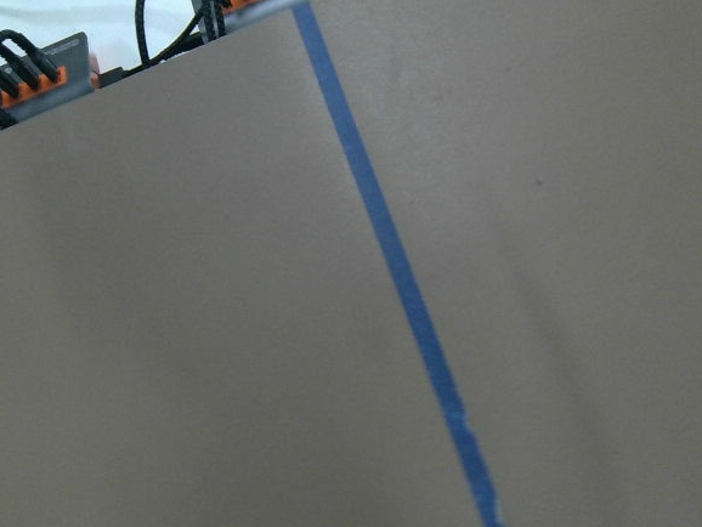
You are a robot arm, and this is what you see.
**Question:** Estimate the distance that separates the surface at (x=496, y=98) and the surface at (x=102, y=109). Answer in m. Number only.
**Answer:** 0.209

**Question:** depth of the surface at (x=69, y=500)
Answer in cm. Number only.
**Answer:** 26.9

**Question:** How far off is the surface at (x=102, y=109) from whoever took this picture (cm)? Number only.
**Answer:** 30.1

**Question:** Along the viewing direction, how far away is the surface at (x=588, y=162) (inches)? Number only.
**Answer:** 11.3

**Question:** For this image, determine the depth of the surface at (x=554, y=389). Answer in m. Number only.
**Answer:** 0.269

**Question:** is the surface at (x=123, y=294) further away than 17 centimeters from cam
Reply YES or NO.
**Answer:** YES

